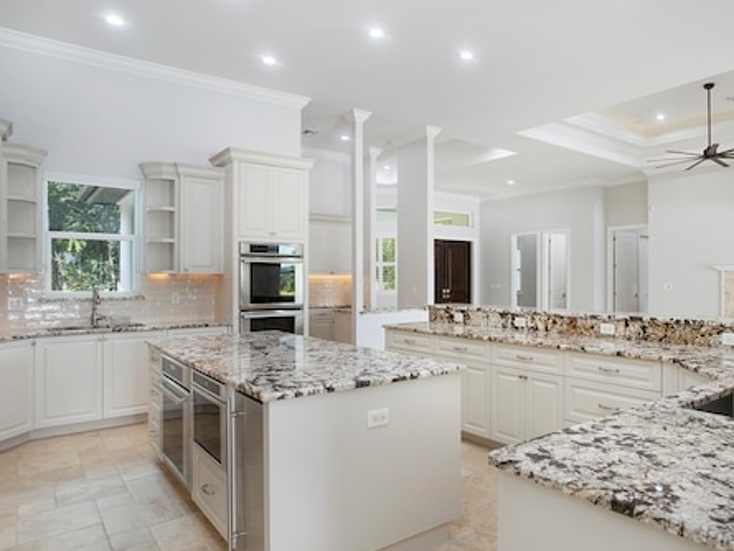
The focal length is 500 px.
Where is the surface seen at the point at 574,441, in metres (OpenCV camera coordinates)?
(0.55, 0.44, 1.28)

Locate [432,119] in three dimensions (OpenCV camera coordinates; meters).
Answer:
(0.81, -1.87, 6.00)

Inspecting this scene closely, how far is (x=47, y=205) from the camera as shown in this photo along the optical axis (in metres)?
4.74

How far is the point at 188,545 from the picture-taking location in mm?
2568

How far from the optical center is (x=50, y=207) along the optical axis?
15.6 ft

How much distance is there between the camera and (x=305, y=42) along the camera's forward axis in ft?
13.8

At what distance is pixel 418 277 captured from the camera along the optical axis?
651cm

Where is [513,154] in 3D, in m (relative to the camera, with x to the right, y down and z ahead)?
(2.21, -1.82, 7.36)

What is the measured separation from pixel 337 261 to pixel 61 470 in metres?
4.70

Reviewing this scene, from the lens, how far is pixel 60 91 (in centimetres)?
470

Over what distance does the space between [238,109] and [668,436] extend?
5.13 meters

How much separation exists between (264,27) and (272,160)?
1420 mm

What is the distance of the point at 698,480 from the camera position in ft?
3.34

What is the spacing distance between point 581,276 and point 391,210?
150 inches

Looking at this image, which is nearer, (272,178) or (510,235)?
(272,178)

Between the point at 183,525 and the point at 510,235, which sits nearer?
the point at 183,525

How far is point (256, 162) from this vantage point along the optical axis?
5.10 meters

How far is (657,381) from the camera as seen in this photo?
2703mm

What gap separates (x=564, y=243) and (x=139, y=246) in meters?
7.64

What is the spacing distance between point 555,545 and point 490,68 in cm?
429

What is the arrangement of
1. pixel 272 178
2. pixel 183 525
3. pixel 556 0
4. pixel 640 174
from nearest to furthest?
pixel 183 525 → pixel 556 0 → pixel 272 178 → pixel 640 174

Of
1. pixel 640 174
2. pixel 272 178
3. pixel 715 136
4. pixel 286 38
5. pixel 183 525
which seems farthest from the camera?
pixel 640 174

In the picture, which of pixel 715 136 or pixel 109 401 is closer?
pixel 109 401
